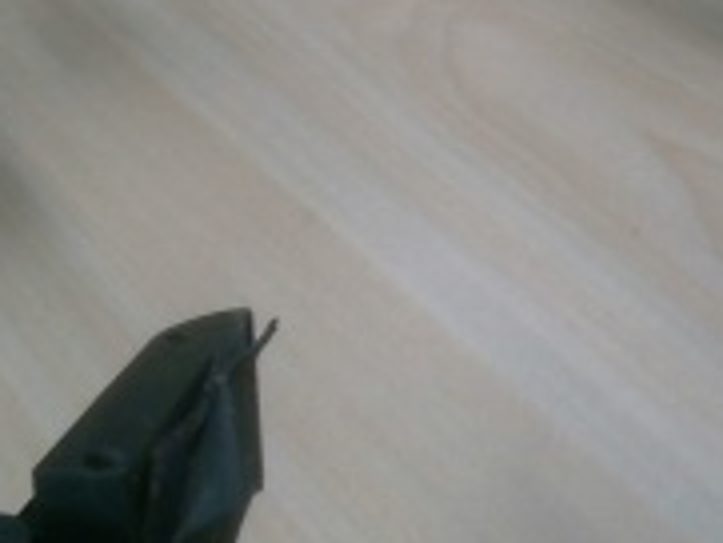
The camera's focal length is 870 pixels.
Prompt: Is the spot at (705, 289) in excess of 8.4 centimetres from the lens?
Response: yes

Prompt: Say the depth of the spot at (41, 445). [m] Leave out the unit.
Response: 0.201

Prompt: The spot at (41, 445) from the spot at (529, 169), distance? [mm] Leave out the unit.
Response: 129

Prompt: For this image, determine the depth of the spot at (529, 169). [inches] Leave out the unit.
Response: 8.2

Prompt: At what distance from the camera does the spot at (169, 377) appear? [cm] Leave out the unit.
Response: 8.2

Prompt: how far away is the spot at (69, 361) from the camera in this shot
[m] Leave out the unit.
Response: 0.212

